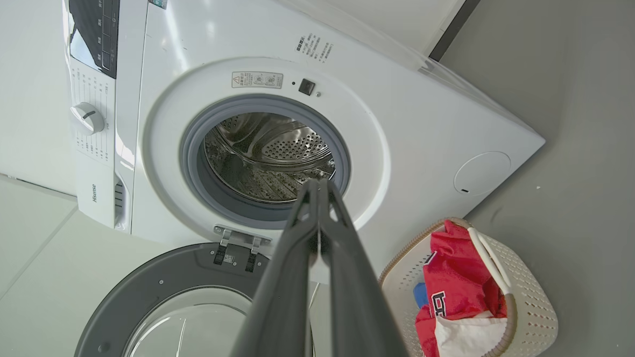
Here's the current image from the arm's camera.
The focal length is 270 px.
The depth at the door at (177,304) is 0.544 m.
The Euclidean distance from the door at (177,304) to the surface at (210,234) measures 0.166 m.
In this photo, of the surface at (601,14) and the surface at (216,69), the more distant one is the surface at (601,14).
